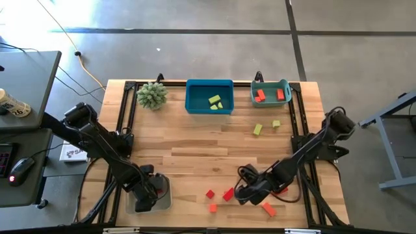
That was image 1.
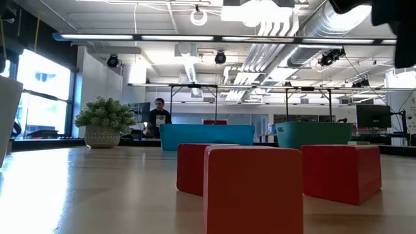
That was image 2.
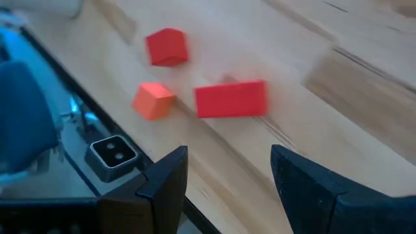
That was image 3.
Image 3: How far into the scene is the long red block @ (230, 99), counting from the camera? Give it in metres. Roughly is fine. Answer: Looks like 0.18 metres.
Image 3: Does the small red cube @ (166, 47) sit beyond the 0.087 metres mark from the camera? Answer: yep
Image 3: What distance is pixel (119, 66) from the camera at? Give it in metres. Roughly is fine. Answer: About 0.27 metres.
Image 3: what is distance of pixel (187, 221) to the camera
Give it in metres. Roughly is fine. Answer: Roughly 0.26 metres.
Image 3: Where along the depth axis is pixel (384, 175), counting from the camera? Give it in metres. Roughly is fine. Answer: It's 0.16 metres away.
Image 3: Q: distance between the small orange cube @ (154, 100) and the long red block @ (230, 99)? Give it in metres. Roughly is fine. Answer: Approximately 0.09 metres.
